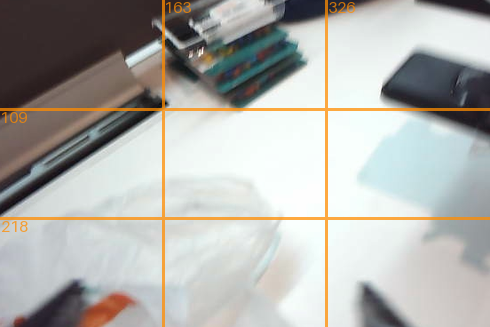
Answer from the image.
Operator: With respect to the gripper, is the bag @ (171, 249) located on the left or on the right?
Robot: left
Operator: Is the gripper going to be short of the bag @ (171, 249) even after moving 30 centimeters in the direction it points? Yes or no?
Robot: no
